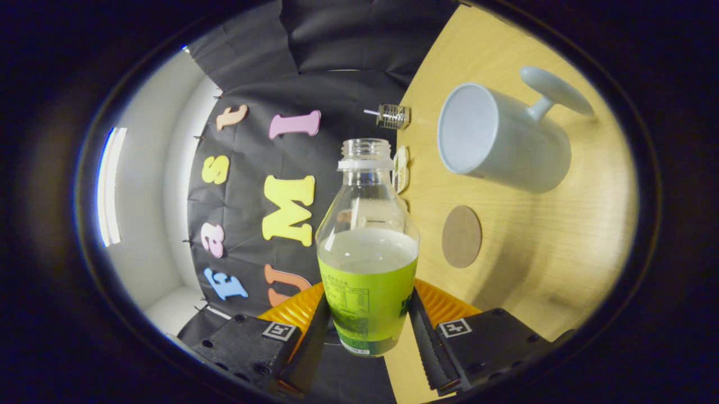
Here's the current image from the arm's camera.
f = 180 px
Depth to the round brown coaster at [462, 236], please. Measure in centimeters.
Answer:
24.8
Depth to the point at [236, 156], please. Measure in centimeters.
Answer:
79.4
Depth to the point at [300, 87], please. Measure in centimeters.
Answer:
73.9
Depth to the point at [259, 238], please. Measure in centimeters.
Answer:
83.0
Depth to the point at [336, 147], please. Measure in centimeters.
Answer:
78.0
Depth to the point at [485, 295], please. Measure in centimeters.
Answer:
16.0
